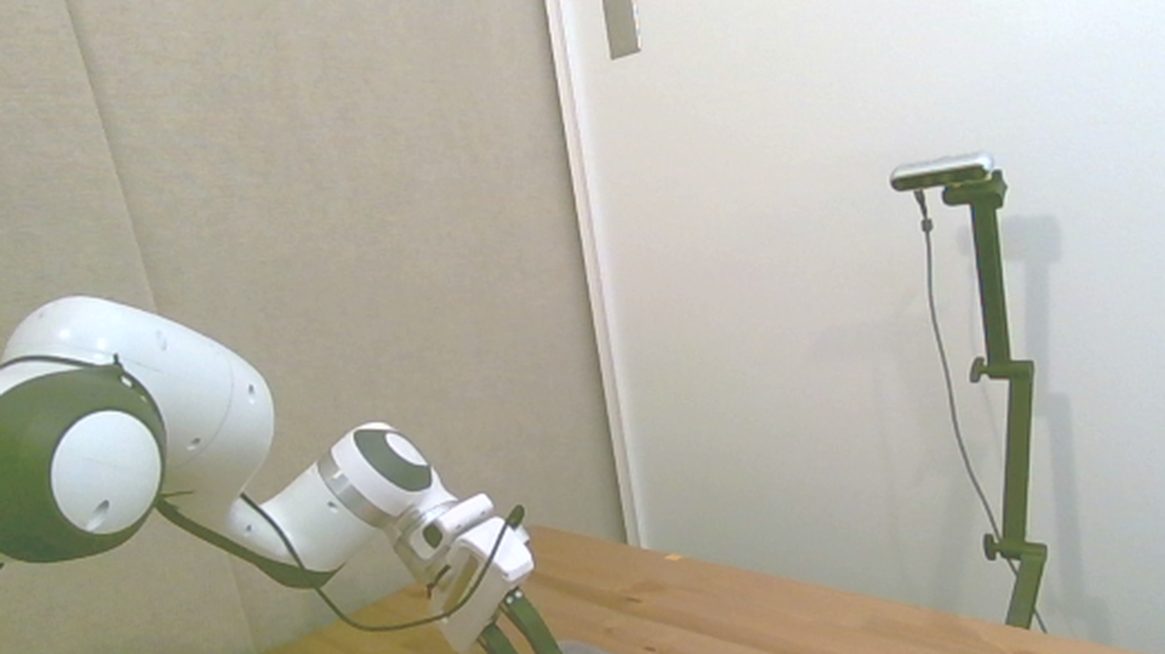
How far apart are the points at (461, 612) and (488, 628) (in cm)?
3.4
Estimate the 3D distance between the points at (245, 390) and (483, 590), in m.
0.335
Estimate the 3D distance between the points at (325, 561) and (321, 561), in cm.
0.4
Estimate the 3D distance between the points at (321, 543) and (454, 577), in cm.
14.7
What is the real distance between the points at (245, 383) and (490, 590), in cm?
33.3
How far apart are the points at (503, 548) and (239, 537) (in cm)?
23.8
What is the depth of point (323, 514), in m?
0.845
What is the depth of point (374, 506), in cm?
85.5
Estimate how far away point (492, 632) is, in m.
0.959
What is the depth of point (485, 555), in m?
0.868
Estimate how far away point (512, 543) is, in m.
0.880
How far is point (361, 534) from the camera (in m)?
0.868
